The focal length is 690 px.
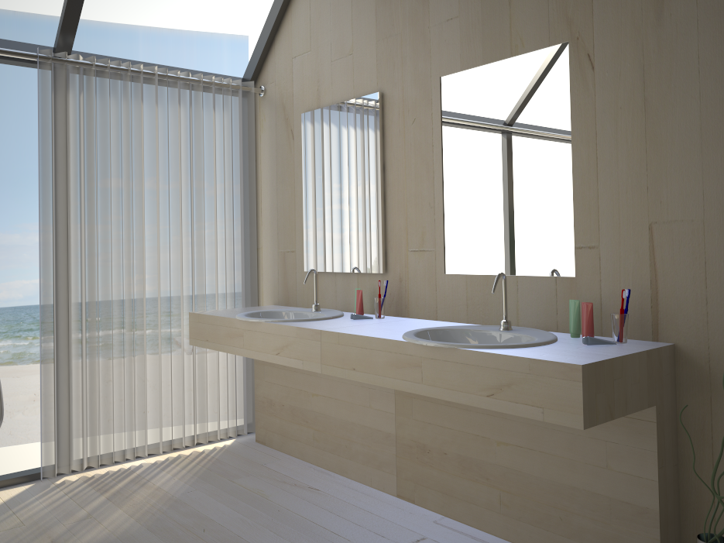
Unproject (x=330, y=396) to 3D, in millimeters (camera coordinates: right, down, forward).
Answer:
(-156, 618, 3441)

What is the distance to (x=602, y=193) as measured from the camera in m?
2.38

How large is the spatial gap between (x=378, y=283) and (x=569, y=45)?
1.42 metres

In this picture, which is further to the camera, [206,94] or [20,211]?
[20,211]

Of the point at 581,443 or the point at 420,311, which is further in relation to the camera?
the point at 420,311

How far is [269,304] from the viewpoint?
410 cm

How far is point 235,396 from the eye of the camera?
3.99 metres

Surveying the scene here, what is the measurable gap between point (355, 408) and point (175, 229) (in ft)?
4.63

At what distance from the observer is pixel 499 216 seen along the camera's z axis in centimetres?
275

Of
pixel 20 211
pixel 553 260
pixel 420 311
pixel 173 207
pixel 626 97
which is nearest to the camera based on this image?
pixel 626 97

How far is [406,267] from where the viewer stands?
10.4 feet

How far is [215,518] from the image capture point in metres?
2.91

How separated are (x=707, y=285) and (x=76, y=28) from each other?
308 cm

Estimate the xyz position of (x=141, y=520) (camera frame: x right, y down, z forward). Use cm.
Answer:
(-91, 102, 292)

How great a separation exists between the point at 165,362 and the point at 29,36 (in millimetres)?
11166

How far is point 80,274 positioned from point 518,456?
7.41 feet

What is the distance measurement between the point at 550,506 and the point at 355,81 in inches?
83.9

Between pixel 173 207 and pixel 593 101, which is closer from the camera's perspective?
pixel 593 101

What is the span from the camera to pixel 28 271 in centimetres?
1260

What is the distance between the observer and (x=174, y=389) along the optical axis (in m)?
3.81

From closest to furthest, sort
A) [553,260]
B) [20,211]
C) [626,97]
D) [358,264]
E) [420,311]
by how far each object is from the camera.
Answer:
[626,97]
[553,260]
[420,311]
[358,264]
[20,211]

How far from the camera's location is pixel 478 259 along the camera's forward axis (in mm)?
2837

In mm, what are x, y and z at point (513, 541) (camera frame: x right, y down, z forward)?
(561, 996, 2591)
